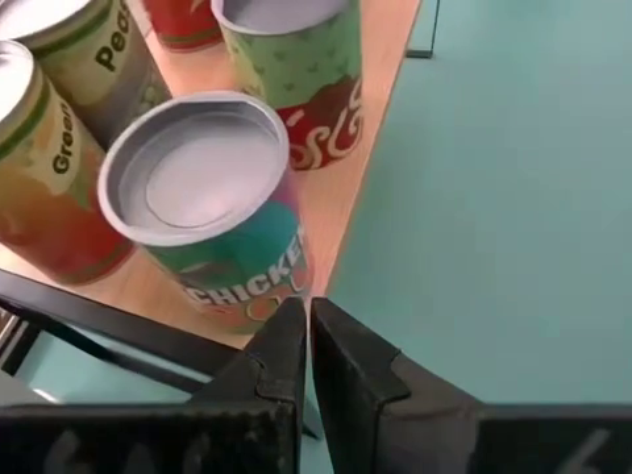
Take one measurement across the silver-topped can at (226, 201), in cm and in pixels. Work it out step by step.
Actual size ≈ 5.7 cm
Edge pixels: (163, 267), (286, 139)
Apparent size = sqrt((286 - 163)^2 + (267 - 139)^2) = 178 px
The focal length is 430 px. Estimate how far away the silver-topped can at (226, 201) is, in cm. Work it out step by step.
Distance from the camera = focal length * actual size / apparent size = 430 * 5.7 / 178 = 13.8 cm
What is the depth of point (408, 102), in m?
0.438
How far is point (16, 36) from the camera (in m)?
0.175
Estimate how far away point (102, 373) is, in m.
0.361
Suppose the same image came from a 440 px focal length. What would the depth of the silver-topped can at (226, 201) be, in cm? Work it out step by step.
Distance from the camera = focal length * actual size / apparent size = 440 * 5.7 / 178 = 14.1 cm
